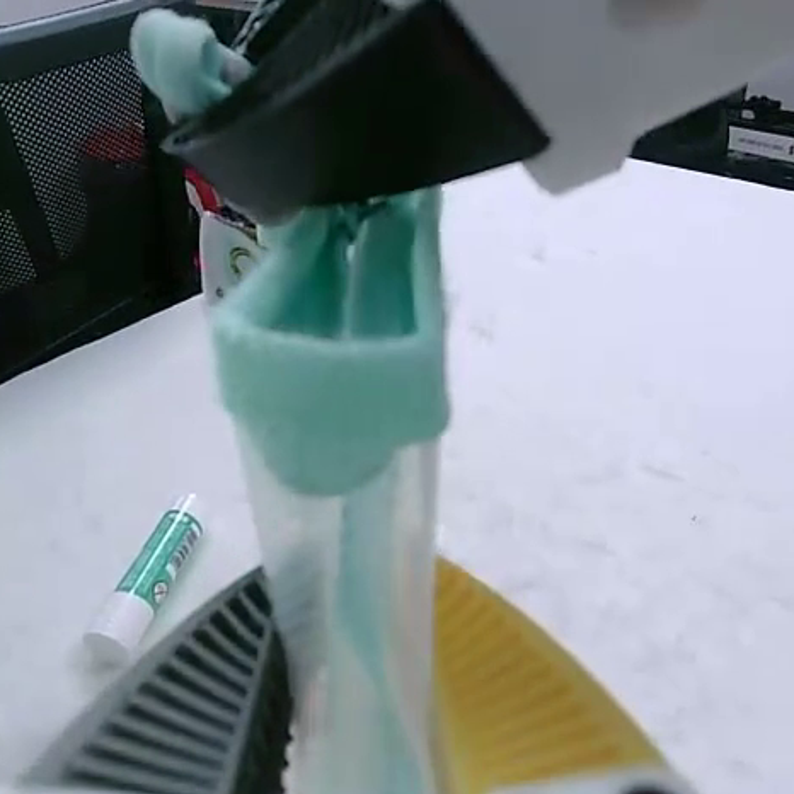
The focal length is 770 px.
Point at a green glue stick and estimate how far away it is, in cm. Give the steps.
Location: (123, 621)
Endpoints: (99, 659), (190, 513)
Size in the image = √((190 − 99)² + (659 − 513)²) = 172 px
True size ≈ 7.2 cm
Distance from the camera = focal length × true size / size in the image = 770 × 7.2 / 172 = 32.2 cm
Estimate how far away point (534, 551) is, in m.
0.332
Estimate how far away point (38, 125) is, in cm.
54.4
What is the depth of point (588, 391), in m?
0.418
